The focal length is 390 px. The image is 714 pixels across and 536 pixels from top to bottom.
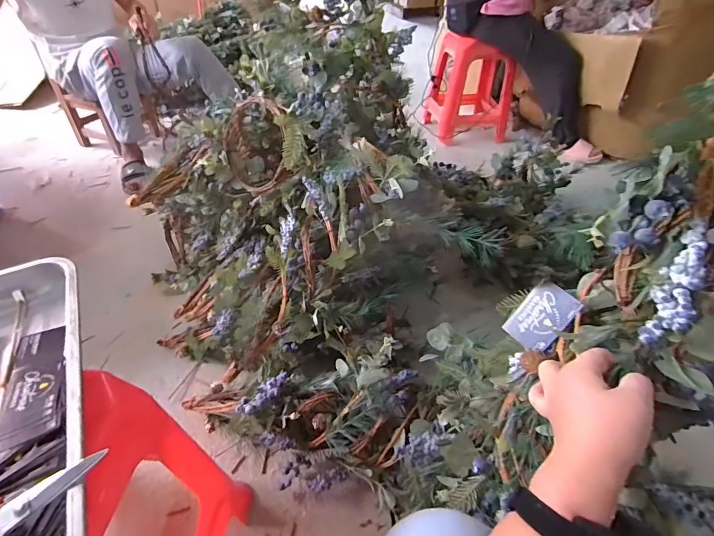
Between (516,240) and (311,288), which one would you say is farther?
(516,240)

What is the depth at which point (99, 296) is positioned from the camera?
1126 millimetres

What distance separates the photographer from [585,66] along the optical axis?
1.914 m

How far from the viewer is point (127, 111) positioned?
1413mm

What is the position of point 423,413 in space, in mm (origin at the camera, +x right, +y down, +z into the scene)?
(114, 253, 705)

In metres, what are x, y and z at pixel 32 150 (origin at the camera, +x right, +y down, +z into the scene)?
(-1.596, -0.578, 1.810)

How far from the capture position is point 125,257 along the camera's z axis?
1.231m

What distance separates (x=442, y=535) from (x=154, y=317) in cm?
96.1

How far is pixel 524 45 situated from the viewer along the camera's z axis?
182.5 cm

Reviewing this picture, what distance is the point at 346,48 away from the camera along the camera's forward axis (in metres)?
0.865

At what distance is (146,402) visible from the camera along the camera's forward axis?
452 mm

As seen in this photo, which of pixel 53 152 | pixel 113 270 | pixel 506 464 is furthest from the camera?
pixel 53 152

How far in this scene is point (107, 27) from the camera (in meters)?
1.672

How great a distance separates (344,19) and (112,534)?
1092 millimetres

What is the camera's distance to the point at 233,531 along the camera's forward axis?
2.248 ft

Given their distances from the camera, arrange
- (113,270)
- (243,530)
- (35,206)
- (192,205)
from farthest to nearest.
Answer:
(35,206) > (113,270) > (192,205) > (243,530)

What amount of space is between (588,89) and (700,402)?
2.116 meters

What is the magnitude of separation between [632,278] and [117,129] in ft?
5.683

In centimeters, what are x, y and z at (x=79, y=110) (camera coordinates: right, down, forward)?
(-130.0, -73.7, 172.9)

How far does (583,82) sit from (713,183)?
203.9 centimetres

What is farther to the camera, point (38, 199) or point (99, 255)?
point (38, 199)

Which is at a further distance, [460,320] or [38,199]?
[38,199]

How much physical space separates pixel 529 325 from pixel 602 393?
12.2 cm
